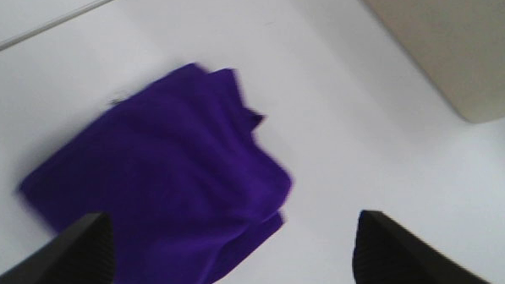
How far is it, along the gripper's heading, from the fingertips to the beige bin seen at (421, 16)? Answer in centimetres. 35.4 centimetres
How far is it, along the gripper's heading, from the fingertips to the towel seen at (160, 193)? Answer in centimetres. 16.4 centimetres
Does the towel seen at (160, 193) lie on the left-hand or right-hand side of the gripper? Left
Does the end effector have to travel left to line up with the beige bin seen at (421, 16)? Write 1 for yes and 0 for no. 0
